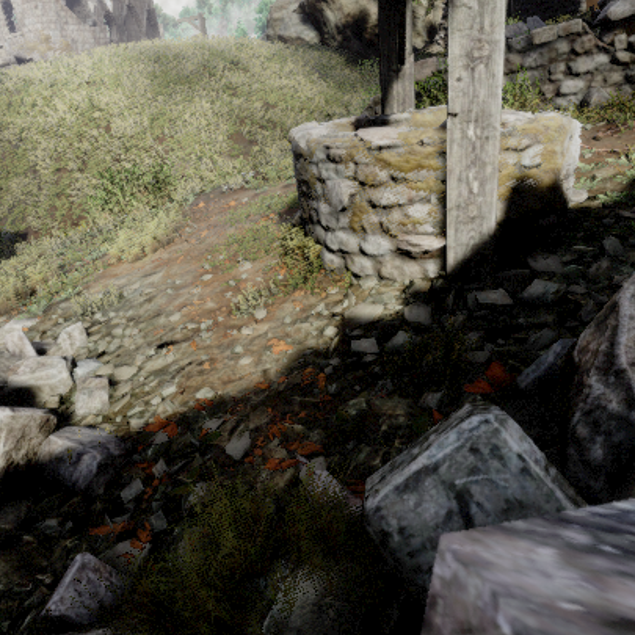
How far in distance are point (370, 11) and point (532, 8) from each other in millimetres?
9030

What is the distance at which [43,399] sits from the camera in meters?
3.18

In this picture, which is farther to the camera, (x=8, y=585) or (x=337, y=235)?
(x=337, y=235)

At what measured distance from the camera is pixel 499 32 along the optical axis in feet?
8.45

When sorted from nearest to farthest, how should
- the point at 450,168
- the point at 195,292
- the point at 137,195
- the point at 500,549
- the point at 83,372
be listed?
the point at 500,549 < the point at 450,168 < the point at 83,372 < the point at 195,292 < the point at 137,195

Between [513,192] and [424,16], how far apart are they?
25771 millimetres

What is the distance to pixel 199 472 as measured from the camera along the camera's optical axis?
2.22m

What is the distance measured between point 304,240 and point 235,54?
940 centimetres

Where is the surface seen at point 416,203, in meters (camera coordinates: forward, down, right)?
(3.02, -0.69, 0.58)

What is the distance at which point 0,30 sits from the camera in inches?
1359

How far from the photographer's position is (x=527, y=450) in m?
1.20

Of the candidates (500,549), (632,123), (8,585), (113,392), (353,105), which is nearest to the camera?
(500,549)

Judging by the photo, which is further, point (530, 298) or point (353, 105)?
point (353, 105)

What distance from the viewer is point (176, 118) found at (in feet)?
29.7

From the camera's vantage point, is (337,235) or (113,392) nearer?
(113,392)

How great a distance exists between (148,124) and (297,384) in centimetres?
804

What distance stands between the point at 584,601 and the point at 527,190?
9.51ft

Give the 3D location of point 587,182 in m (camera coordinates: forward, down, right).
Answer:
(3.76, -0.99, 1.95)

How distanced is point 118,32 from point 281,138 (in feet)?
133

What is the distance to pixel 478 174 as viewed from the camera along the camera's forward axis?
2.85 m

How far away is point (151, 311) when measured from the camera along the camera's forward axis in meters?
4.04

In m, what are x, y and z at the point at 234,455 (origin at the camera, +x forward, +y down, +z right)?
(2.28, 0.63, -0.39)

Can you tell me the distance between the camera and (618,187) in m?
3.56
